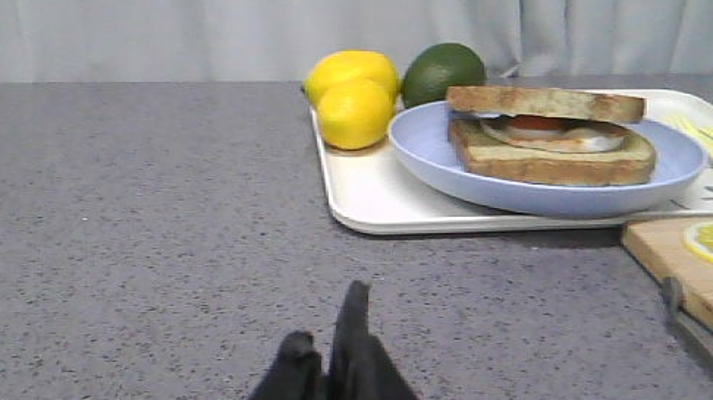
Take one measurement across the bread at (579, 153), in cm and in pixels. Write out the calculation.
Physical size ≈ 14.1 cm
Edge pixels: (457, 149), (655, 156)
Size in pixels = √((655 - 457)² + (156 - 149)²) = 198 px
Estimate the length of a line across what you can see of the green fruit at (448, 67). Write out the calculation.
Physical size ≈ 7.2 cm
Edge pixels: (403, 85), (478, 57)
Size in pixels = √((478 - 403)² + (85 - 57)²) = 80 px
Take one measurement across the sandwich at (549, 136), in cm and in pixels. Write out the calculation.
Physical size ≈ 15.0 cm
Edge pixels: (449, 131), (648, 141)
Size in pixels = √((648 - 449)² + (141 - 131)²) = 199 px
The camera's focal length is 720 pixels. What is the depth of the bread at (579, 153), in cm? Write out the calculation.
Depth = focal length · physical size / size in pixels = 720 · 14.1 / 198 = 51.3 cm
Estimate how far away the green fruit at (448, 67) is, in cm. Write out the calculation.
Depth = focal length · physical size / size in pixels = 720 · 7.2 / 80 = 64.8 cm
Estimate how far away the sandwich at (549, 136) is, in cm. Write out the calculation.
Depth = focal length · physical size / size in pixels = 720 · 15.0 / 199 = 54.3 cm
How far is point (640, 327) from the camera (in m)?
0.39
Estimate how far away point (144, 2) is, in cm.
72.6
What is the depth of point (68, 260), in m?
0.44
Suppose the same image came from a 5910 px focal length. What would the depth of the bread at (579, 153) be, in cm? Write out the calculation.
Depth = focal length · physical size / size in pixels = 5910 · 14.1 / 198 = 420.9 cm
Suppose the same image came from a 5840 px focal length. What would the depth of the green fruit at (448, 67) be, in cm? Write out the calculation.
Depth = focal length · physical size / size in pixels = 5840 · 7.2 / 80 = 525.6 cm
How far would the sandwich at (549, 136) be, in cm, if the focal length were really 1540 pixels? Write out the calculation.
Depth = focal length · physical size / size in pixels = 1540 · 15.0 / 199 = 116.1 cm
